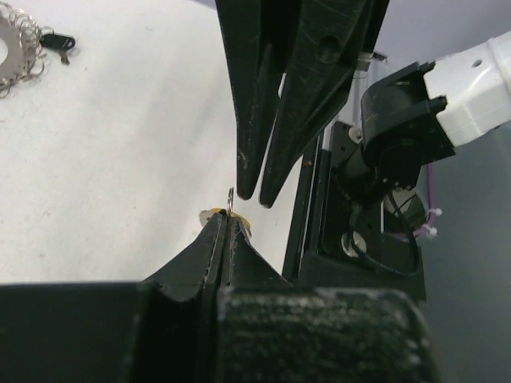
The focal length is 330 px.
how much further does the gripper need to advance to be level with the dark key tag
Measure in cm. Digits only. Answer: 29.2
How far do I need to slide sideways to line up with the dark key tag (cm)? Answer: 22.1 to the left
